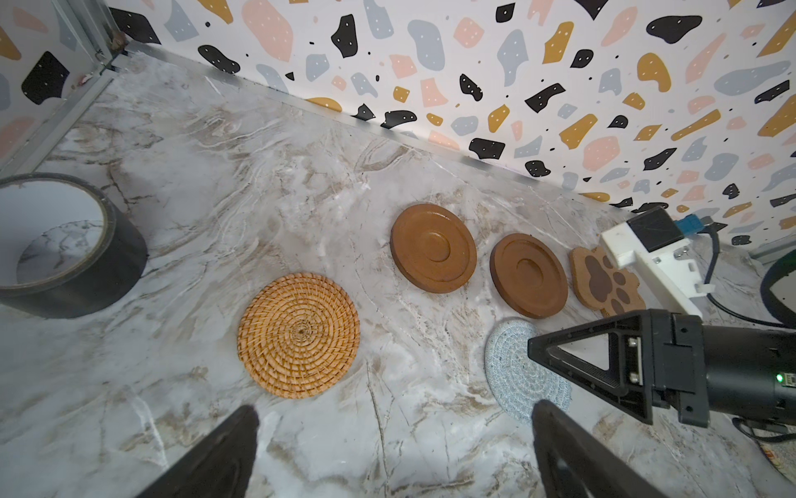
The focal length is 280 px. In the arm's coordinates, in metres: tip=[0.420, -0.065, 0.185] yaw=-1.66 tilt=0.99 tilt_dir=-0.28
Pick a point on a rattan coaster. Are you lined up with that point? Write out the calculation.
Rattan coaster: pixel (299, 322)
Spot straight below the gripper: (333, 425)
Error right in the picture ≈ -0.039 m
Error up in the picture ≈ 0.080 m
Picture right, in the arm's axes = (cos(yaw), sin(yaw)) = (cos(-1.66), sin(-1.66)) = (-0.089, -0.996)
Picture up, in the arm's axes = (-sin(yaw), cos(yaw)) = (0.996, -0.089)
Move = error right × picture right + error up × picture up = -0.039 × (-0.089, -0.996) + 0.080 × (0.996, -0.089) = (0.083, 0.032) m
Target = tip + move = (0.420, -0.065) + (0.083, 0.032) = (0.503, -0.033) m
Distance to move = √(0.083² + 0.032²) = 0.089 m
Lined up (within 0.02 m)? 0.089 ≥ 0.02, so no
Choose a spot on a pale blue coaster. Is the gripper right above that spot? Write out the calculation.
Pale blue coaster: pixel (523, 382)
Spot straight below the gripper: (333, 425)
Error right in the picture ≈ 0.199 m
Error up in the picture ≈ 0.036 m
Picture right, in the arm's axes = (cos(yaw), sin(yaw)) = (cos(-1.66), sin(-1.66)) = (-0.089, -0.996)
Picture up, in the arm's axes = (-sin(yaw), cos(yaw)) = (0.996, -0.089)
Move = error right × picture right + error up × picture up = 0.199 × (-0.089, -0.996) + 0.036 × (0.996, -0.089) = (0.018, -0.201) m
Target = tip + move = (0.420, -0.065) + (0.018, -0.201) = (0.438, -0.266) m
Distance to move = √(0.018² + (-0.201)²) = 0.202 m
Lined up (within 0.02 m)? 0.202 ≥ 0.02, so no
